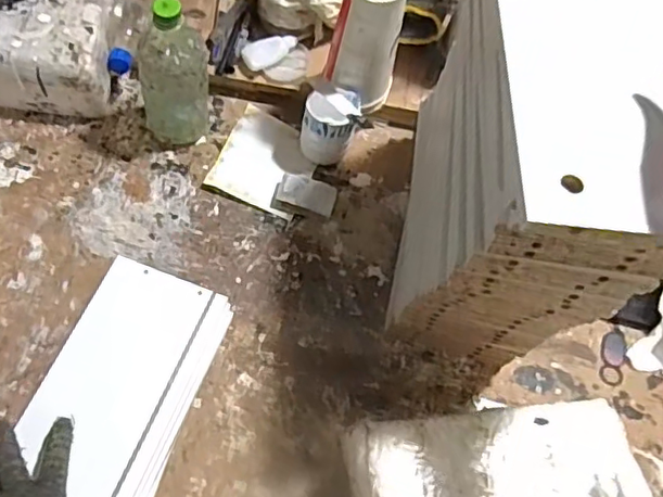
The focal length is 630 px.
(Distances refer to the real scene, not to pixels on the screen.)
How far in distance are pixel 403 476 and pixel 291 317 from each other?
223 mm

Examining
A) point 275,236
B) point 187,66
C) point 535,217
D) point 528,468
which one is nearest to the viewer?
point 535,217

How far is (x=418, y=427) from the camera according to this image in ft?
1.848

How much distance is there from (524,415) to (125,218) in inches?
18.24

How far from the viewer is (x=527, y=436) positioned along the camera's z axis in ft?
1.881

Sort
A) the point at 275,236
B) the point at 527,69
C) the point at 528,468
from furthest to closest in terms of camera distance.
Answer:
the point at 275,236, the point at 528,468, the point at 527,69

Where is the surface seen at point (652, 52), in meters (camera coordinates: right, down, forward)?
(0.213, -0.134, 0.483)

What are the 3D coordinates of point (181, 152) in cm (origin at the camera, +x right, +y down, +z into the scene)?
(-18.9, -12.0, 77.2)

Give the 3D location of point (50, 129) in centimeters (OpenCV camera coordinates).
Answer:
(-35.3, -15.0, 75.0)

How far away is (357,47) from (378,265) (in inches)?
9.48

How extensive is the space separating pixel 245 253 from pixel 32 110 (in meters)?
0.328

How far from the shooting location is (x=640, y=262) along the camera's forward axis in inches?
18.88

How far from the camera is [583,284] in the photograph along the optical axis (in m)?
0.511

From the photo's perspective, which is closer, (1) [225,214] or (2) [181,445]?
(2) [181,445]

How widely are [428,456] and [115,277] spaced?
0.343m

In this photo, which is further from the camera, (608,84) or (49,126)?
(49,126)

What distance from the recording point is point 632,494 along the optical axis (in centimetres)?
56.1

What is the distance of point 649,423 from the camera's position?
0.702 m

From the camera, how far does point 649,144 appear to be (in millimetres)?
442

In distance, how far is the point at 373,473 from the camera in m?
0.535

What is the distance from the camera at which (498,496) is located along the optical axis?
1.762 ft

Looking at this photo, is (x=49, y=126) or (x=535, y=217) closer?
(x=535, y=217)

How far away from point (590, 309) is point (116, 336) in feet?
1.363
